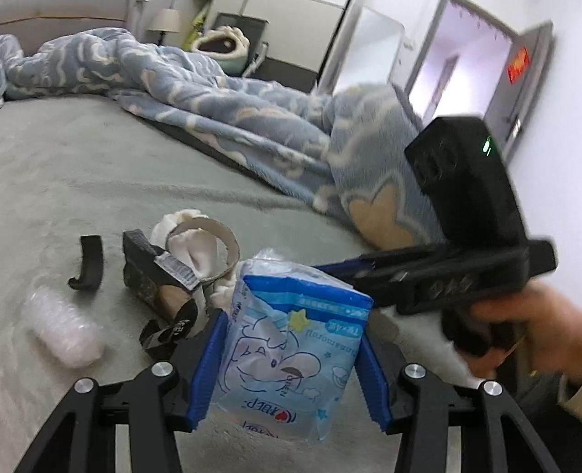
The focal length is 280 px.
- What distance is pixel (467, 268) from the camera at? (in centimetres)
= 10.8
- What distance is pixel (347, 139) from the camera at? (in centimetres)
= 35.5
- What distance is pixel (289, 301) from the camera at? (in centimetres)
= 9.8
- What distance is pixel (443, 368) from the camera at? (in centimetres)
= 21.6
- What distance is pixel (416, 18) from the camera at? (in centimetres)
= 177.2
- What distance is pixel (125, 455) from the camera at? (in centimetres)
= 9.6
